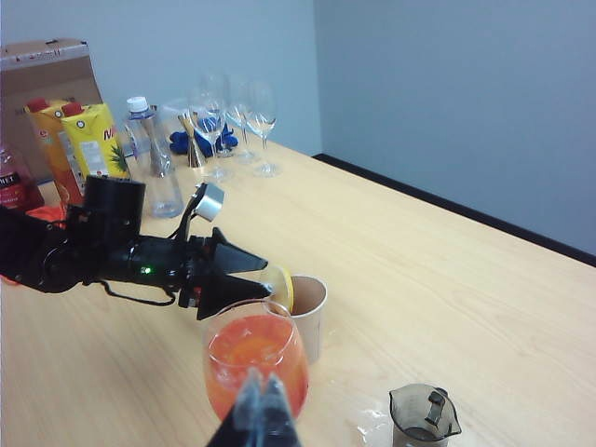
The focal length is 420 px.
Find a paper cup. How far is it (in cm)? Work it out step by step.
Pixel: (309, 289)
Opposite edges: (309, 276), (309, 362)
Size in pixels = 362 - 276 = 86 px
Real size ≈ 10.3 cm
Depth = focal length · real size / size in pixels = 420 · 10.3 / 86 = 50.3 cm
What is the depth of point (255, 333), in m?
0.32
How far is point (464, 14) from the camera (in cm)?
176.1
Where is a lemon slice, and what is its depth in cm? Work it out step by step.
Pixel: (276, 278)
Opposite edges: (268, 266), (292, 306)
Size in pixels = √((292 - 268)² + (306 - 266)²) = 47 px
Real size ≈ 5.8 cm
Depth = focal length · real size / size in pixels = 420 · 5.8 / 47 = 51.8 cm
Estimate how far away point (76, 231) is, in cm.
42.5
